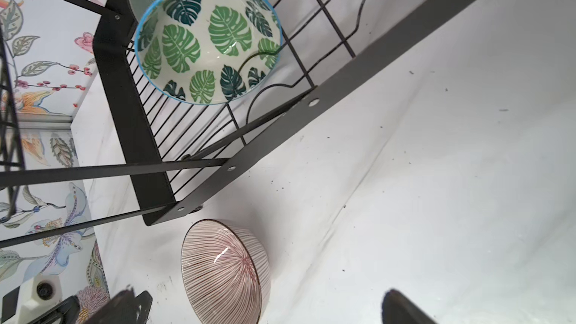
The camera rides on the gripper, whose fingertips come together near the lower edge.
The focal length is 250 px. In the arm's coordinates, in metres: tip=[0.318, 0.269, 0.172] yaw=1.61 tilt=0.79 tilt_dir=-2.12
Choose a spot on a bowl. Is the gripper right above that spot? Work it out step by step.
Bowl: pixel (224, 258)
Going straight down, the gripper lands at: (371, 215)
Offset right in the image ≈ -0.159 m
Offset up in the image ≈ -0.072 m
Image right, in the arm's axes = (cos(yaw), sin(yaw)) = (cos(1.61), sin(1.61)) = (-0.039, 0.999)
Image up, in the arm's axes = (-sin(yaw), cos(yaw)) = (-0.999, -0.039)
Move = offset right * image right + offset up * image up = -0.159 * (-0.039, 0.999) + (-0.072) * (-0.999, -0.039) = (0.078, -0.156) m
New position = tip + move = (0.318, 0.269) + (0.078, -0.156) = (0.396, 0.113) m
Length of the move = sqrt(0.078^2 + (-0.156)^2) = 0.174 m
Lined up (within 0.02 m)? 0.174 >= 0.02, so no
